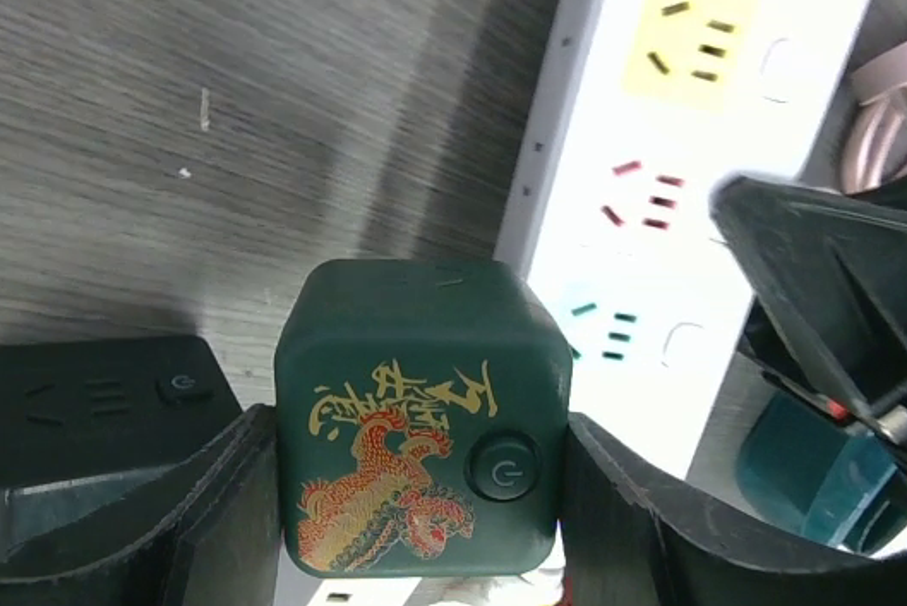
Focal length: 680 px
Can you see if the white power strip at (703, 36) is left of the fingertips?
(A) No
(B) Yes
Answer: A
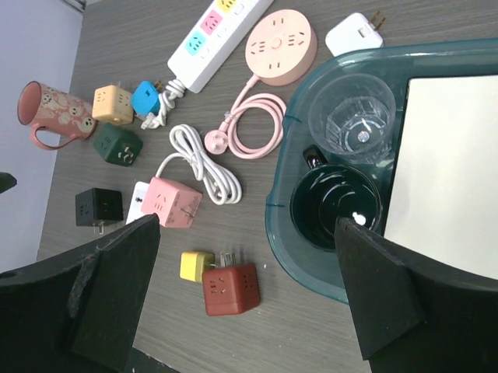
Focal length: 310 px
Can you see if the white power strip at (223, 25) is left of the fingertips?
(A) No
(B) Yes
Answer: B
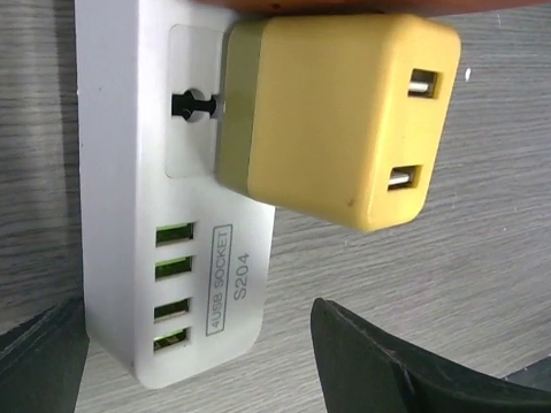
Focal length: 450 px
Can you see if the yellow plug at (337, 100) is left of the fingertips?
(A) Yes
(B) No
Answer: B
